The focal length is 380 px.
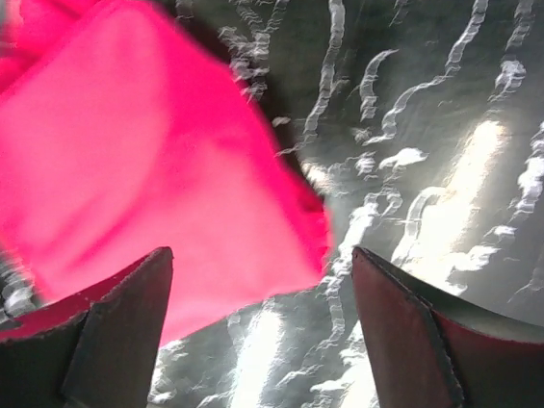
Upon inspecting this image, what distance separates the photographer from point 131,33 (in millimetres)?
196

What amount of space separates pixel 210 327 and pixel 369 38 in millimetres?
246

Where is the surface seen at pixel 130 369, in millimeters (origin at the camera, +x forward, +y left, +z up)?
(102, 39, -46)

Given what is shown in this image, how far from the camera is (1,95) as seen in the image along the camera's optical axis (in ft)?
0.718

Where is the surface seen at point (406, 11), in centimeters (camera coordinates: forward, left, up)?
(20.7, -7.4, 10.6)

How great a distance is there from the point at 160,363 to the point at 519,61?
35.2cm

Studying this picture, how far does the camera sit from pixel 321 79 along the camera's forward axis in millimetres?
226

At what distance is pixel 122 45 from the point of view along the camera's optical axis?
0.652 feet

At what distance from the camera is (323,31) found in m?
0.215

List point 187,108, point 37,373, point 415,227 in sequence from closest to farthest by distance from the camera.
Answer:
point 37,373
point 187,108
point 415,227

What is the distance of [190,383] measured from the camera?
1.130ft

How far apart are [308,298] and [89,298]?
218mm

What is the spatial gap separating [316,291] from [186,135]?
0.153 meters

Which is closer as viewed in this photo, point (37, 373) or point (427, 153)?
point (37, 373)

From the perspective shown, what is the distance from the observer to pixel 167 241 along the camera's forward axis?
0.795 feet

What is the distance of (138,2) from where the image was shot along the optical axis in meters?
0.194

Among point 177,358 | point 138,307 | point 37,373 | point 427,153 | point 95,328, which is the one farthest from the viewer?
point 177,358

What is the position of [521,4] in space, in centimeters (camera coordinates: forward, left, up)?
(20.1, -13.2, 10.5)

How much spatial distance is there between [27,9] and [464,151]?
0.272 meters

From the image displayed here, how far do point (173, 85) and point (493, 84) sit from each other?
181mm

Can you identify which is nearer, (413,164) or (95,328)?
(95,328)

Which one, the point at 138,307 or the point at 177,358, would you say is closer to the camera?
the point at 138,307

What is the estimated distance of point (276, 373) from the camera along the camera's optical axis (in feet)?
1.074
